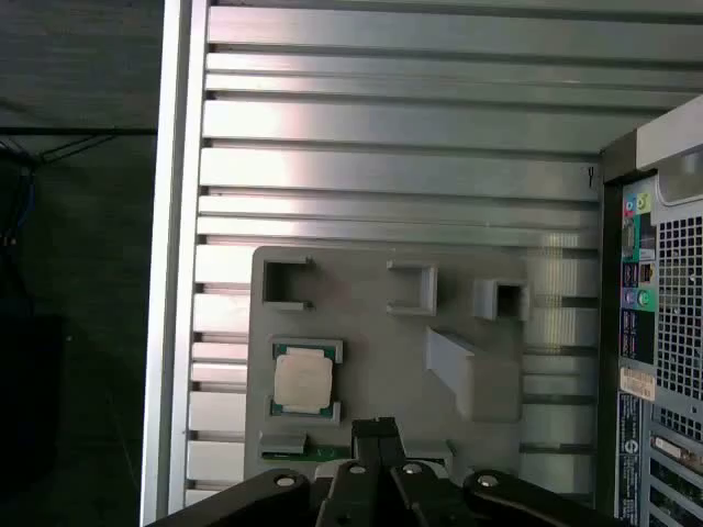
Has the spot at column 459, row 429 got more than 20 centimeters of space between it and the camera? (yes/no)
yes

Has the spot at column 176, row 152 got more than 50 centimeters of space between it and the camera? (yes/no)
no

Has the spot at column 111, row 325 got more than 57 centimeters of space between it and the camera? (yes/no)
yes

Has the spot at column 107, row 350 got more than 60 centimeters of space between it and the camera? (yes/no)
yes

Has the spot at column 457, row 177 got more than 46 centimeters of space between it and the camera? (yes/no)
no

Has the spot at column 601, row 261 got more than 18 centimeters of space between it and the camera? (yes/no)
yes

